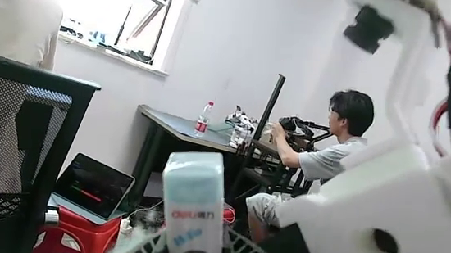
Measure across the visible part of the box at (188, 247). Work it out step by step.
Physical size ≈ 1.7 cm
Edge pixels: (168, 247), (221, 247)
Size in pixels = 221 − 168 = 53 px
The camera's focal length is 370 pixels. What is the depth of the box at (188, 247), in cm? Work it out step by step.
Depth = focal length × physical size ÷ size in pixels = 370 × 1.7 ÷ 53 = 11.9 cm
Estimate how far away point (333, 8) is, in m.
2.638
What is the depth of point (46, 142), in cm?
66.1
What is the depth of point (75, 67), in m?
1.952
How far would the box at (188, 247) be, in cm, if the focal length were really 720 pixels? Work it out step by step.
Depth = focal length × physical size ÷ size in pixels = 720 × 1.7 ÷ 53 = 23.1 cm
